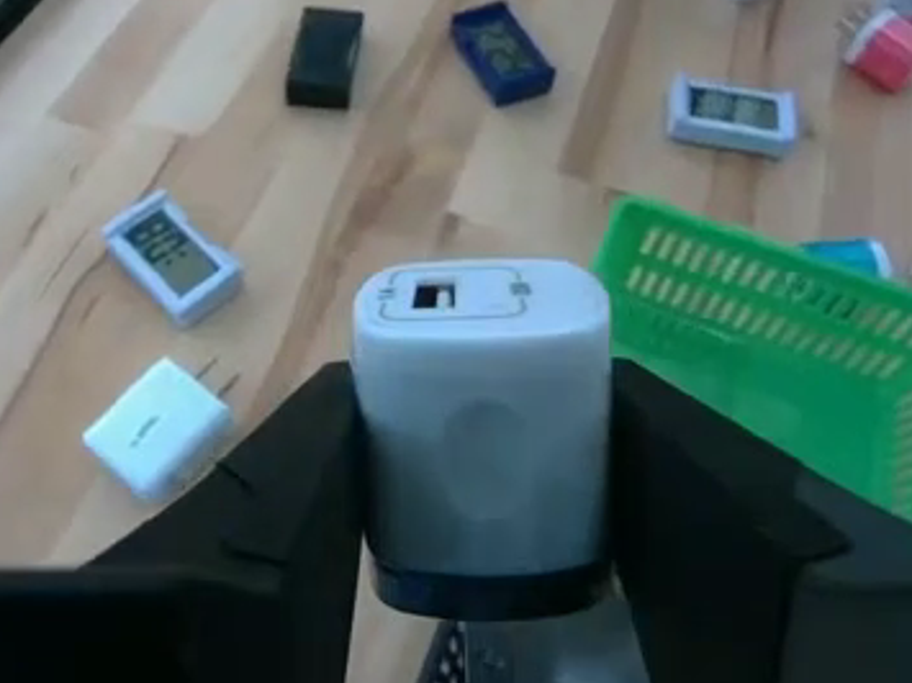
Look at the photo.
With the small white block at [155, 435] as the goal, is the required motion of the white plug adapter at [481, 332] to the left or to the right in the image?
left
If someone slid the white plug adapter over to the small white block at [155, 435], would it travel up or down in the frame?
down
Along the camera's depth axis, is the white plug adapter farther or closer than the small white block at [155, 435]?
closer
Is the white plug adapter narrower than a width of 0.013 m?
No
